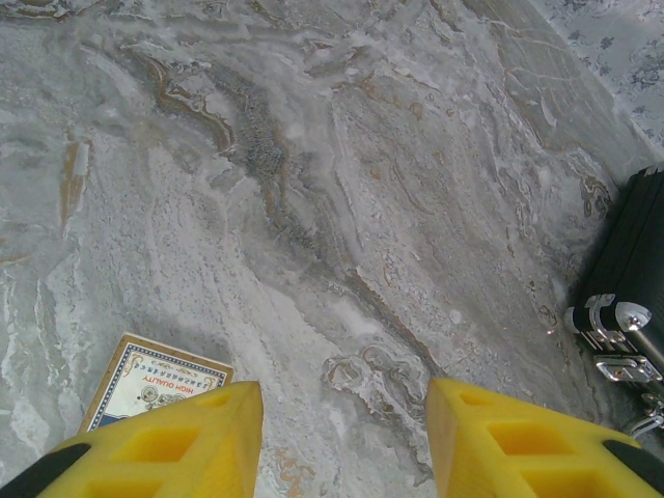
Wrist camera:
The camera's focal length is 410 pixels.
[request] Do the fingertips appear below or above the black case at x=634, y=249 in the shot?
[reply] The fingertips appear below the black case at x=634, y=249 in the shot.
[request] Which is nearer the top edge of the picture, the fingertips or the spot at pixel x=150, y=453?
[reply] The fingertips are closer to the top edge than the spot at pixel x=150, y=453.
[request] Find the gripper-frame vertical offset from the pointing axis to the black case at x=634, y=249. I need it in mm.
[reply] The gripper's vertical error to the black case at x=634, y=249, expressed in its own frame, is 69 mm down.
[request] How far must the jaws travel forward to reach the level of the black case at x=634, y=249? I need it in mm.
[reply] 228 mm or so.
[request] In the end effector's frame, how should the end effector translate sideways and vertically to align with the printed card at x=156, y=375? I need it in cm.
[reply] The gripper should go 9.4 cm to the left and 7.4 cm down.
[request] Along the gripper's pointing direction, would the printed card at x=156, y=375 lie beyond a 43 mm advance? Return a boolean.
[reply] true
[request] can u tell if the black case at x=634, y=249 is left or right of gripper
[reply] For the black case at x=634, y=249, it's right.
